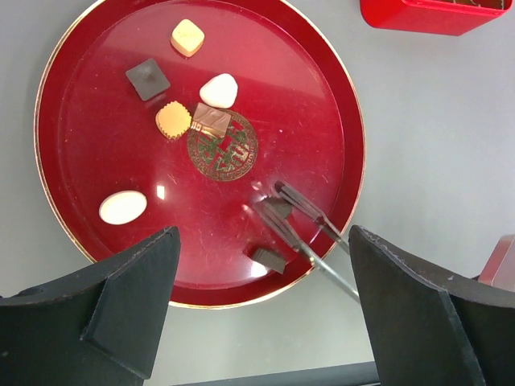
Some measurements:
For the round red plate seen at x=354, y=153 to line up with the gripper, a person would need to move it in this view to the left.
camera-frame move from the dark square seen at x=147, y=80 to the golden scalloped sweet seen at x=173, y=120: 2 cm to the right, 3 cm down and 2 cm forward
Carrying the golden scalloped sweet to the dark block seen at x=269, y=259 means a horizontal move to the right in the frame.
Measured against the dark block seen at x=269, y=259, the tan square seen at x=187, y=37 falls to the left in the image.
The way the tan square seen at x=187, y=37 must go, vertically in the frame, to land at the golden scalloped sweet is down.
